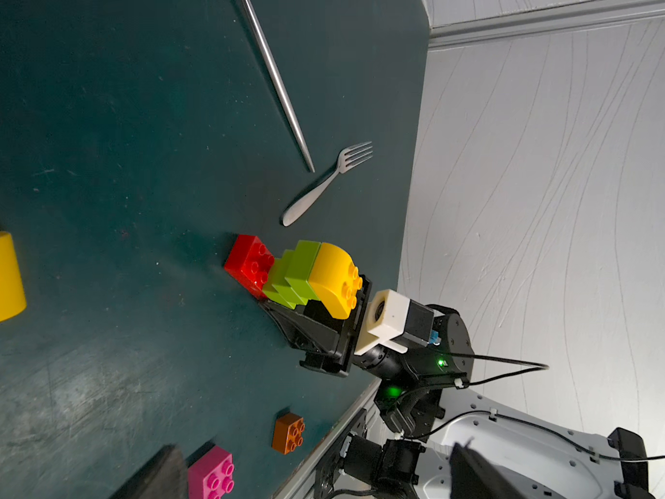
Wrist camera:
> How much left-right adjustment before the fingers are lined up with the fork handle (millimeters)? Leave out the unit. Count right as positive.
-17
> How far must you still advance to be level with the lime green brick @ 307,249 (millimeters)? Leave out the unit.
164
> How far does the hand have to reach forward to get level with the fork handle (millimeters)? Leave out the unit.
286
